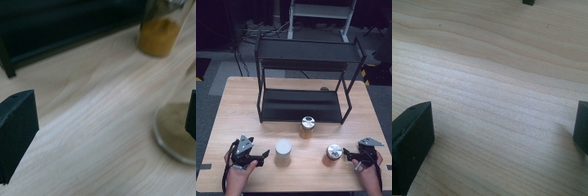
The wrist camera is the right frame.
Give the depth of the surface at (537,85) relative to the camera. Give it in m.
Answer:
0.090
distance from camera to the surface at (421,55)? Give it in m.
Answer:
0.101
Work out how far the surface at (425,180) is from the camera's viewpoint. Give it in m.
Answer:
0.069
quick check: the surface at (393,15) or the surface at (583,148) closer to cam?
Answer:
surface at (583,148)
For the surface at (583,39) and the surface at (540,106), which is farther from the camera?
Answer:
surface at (583,39)
Checking: how far is the surface at (583,39) from the surface at (393,15)? Give it in m.
Answer:
0.124
